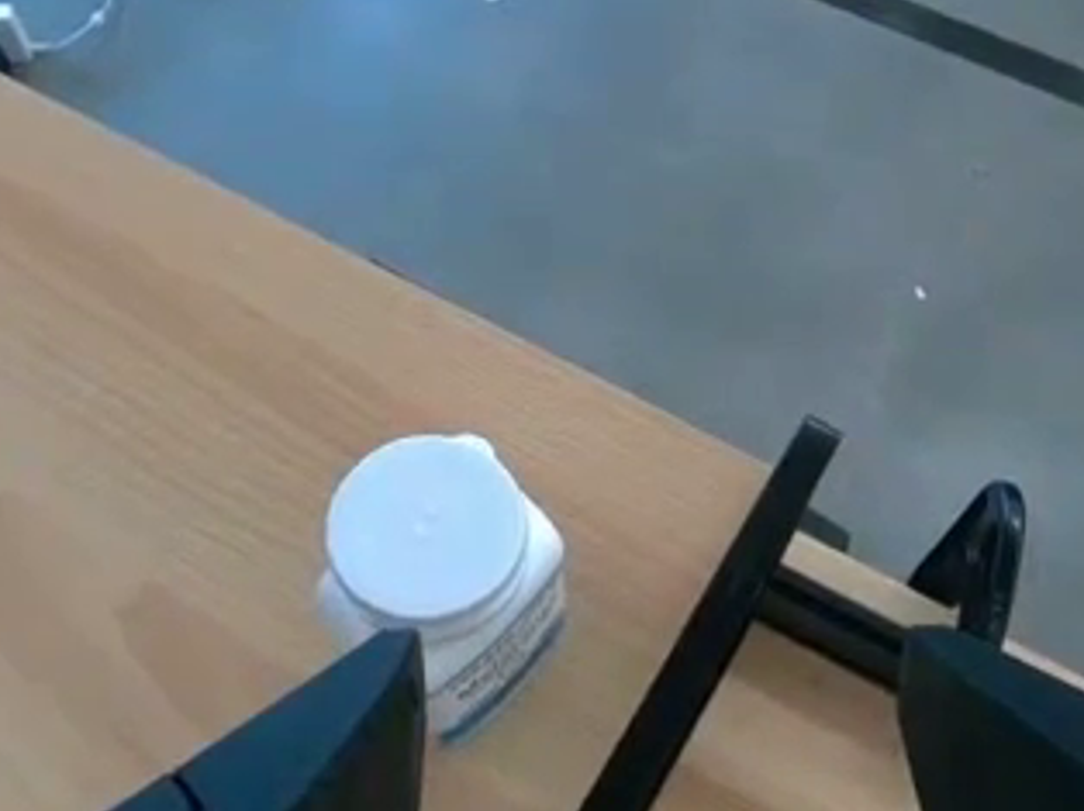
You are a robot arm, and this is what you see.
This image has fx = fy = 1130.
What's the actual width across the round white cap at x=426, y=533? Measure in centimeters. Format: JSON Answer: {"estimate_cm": 3.9}
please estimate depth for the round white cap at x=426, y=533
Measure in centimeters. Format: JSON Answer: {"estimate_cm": 22.0}
